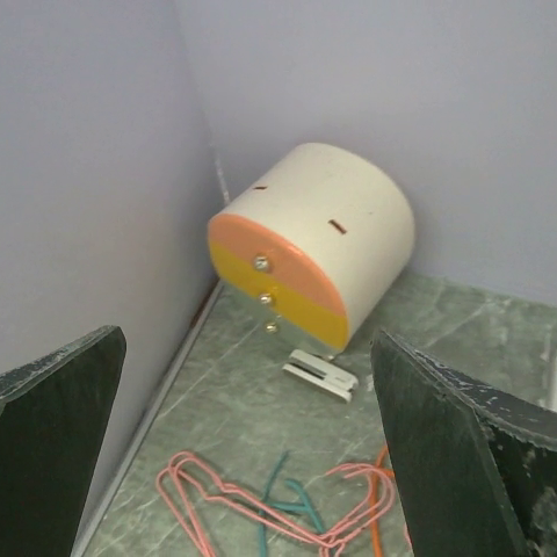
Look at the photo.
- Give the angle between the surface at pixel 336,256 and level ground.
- 38 deg
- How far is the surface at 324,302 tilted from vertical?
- 3 deg
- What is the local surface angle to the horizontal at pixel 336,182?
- 8 deg
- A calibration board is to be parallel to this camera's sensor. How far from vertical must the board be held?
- 54 deg
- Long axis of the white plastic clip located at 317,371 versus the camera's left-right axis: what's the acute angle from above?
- 30 deg
